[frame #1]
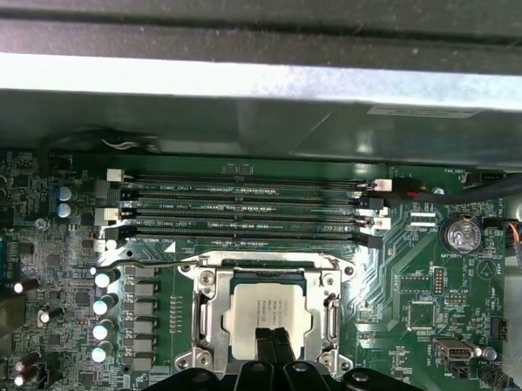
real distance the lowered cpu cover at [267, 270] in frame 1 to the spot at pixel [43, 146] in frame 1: 13.0 centimeters
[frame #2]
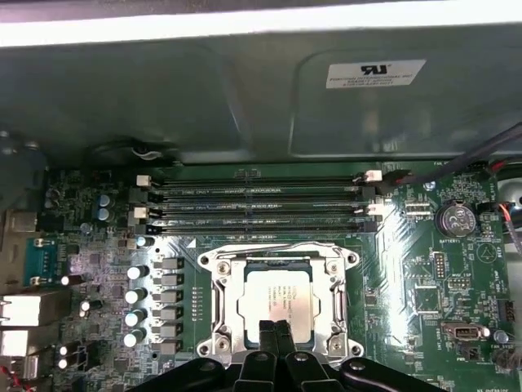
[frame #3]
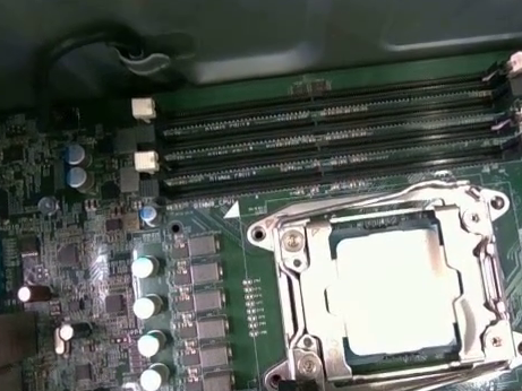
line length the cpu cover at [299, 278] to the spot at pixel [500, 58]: 12.2 centimeters
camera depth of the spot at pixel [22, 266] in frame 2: 20.2 centimeters
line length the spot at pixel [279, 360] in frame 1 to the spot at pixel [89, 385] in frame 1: 13.2 centimeters
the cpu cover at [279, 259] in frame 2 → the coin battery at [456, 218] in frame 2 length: 11.3 centimeters
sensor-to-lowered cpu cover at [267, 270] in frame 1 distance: 19.5 centimeters
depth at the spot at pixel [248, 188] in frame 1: 19.7 centimeters
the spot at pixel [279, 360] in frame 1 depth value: 12.7 centimeters
